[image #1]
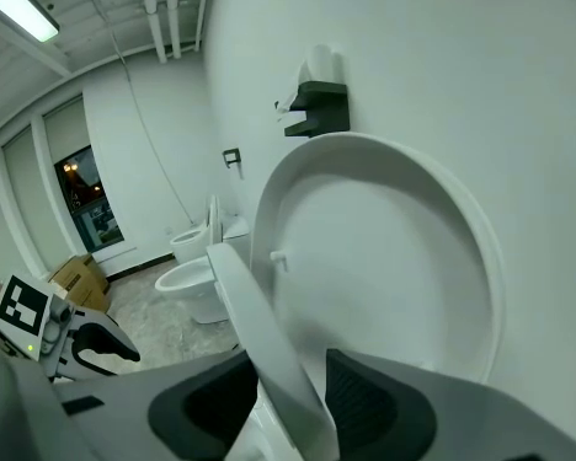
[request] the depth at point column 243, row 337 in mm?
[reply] About 92 millimetres.
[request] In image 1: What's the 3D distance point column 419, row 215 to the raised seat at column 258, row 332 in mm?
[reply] ~130 millimetres
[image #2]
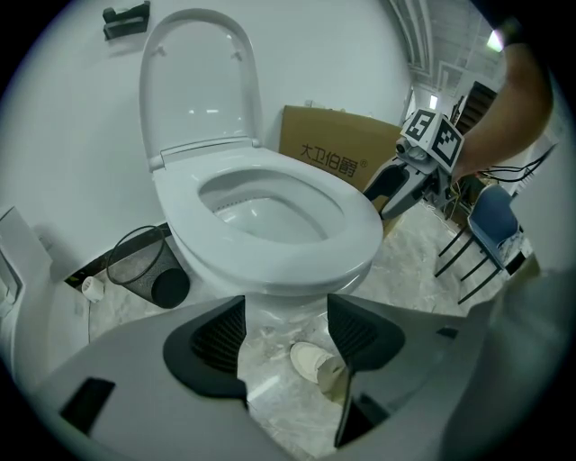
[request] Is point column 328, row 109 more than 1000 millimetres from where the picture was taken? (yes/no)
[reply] No
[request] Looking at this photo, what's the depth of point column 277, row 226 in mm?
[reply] Around 465 millimetres.
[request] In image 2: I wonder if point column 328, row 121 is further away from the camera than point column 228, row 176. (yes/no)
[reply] Yes
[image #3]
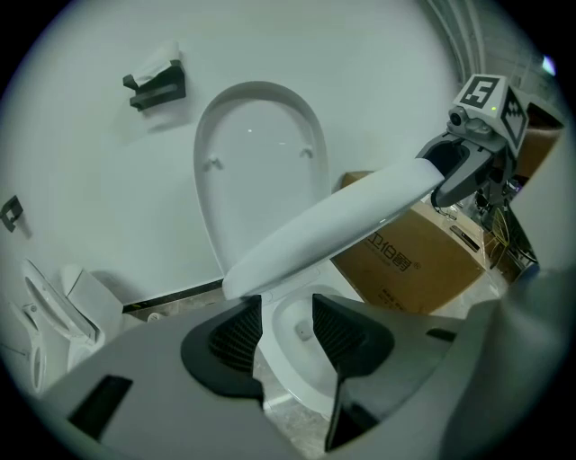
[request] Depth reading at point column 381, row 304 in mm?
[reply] The depth is 690 millimetres.
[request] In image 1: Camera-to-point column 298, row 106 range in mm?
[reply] Its depth is about 371 millimetres.
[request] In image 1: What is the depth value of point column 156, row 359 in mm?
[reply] Around 926 millimetres.
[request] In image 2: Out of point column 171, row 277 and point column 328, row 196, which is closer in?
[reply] Point column 328, row 196 is in front.
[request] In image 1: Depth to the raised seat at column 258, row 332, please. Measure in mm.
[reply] About 94 millimetres.
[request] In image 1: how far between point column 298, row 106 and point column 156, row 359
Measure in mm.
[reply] They're about 1558 millimetres apart.
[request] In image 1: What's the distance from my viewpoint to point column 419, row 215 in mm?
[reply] Around 115 millimetres.
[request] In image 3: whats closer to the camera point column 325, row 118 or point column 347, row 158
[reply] Point column 325, row 118 is closest.
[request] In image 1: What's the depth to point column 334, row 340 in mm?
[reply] Close to 217 millimetres.
